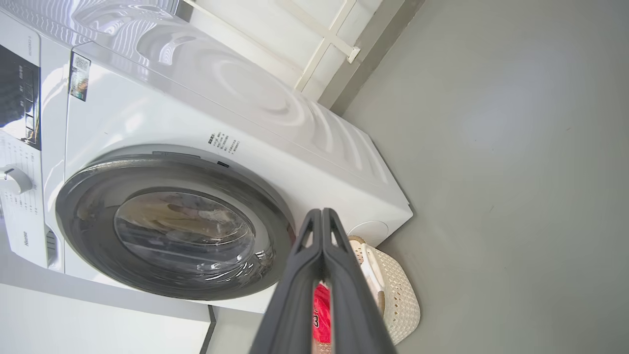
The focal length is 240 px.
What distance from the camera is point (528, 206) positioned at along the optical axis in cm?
40.0

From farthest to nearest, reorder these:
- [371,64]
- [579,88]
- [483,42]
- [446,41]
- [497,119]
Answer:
[371,64], [446,41], [483,42], [497,119], [579,88]

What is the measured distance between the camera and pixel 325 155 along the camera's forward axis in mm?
543

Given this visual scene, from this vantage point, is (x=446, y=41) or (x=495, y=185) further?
(x=446, y=41)

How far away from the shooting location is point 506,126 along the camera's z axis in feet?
1.597

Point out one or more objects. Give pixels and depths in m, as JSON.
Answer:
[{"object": "door", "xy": [88, 236], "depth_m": 0.489}]

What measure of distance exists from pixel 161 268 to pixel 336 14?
118.0cm

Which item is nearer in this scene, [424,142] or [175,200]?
[175,200]

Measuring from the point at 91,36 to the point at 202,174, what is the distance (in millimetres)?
286

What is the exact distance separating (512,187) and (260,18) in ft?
3.843

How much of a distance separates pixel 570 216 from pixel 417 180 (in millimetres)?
321

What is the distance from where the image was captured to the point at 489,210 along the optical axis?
453 mm

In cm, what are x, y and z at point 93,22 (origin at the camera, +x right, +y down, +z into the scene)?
(-38.5, -26.8, 40.4)

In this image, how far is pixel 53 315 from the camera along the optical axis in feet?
3.518

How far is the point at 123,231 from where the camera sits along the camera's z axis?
0.537 meters

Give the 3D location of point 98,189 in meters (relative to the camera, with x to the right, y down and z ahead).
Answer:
(-0.378, 0.024, 0.417)

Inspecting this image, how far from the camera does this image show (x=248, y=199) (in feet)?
1.493

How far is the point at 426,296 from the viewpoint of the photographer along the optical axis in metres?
0.500
